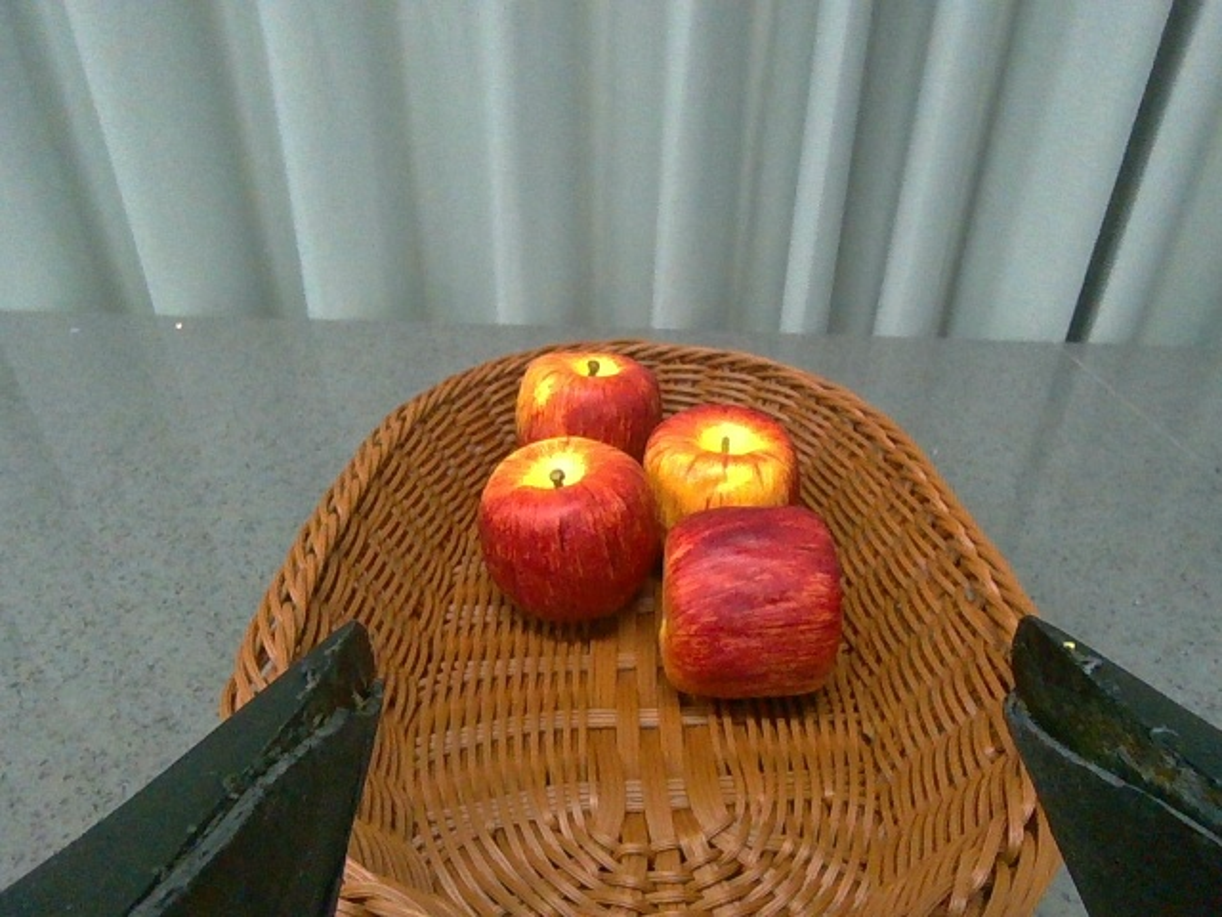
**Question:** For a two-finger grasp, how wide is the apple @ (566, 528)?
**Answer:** 6.6 centimeters wide.

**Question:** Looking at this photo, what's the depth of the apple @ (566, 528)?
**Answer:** Depth: 27.4 centimeters.

